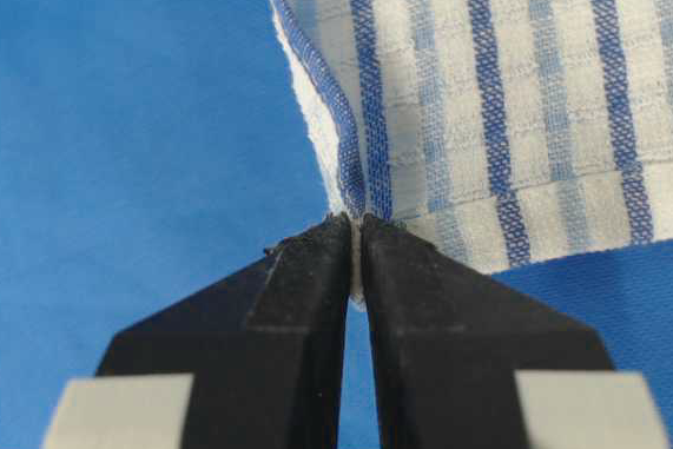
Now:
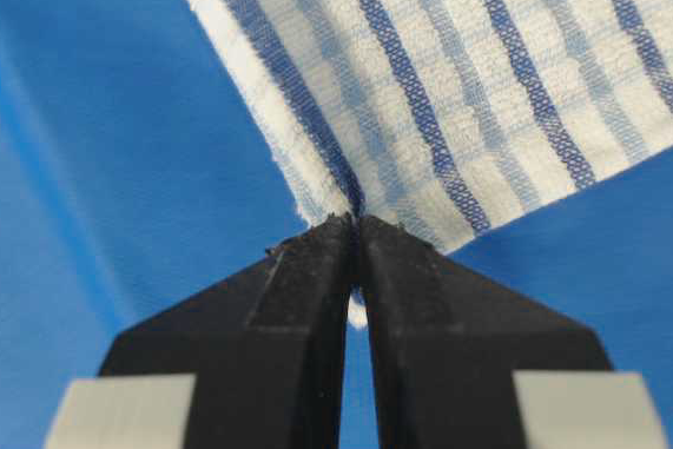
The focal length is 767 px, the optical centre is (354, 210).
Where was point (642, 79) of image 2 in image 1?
out of view
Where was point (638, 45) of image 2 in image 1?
out of view
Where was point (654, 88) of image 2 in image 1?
out of view
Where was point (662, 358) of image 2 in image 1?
out of view
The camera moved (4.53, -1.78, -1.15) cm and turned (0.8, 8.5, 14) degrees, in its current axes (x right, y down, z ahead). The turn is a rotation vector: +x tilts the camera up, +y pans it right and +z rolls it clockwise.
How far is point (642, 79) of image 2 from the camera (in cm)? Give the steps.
Match in image 1: out of view, so can't triangulate
Depth by eye ~ 18.6 cm
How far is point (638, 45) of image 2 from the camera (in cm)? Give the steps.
Match in image 1: out of view, so can't triangulate
Depth by eye ~ 18.5 cm
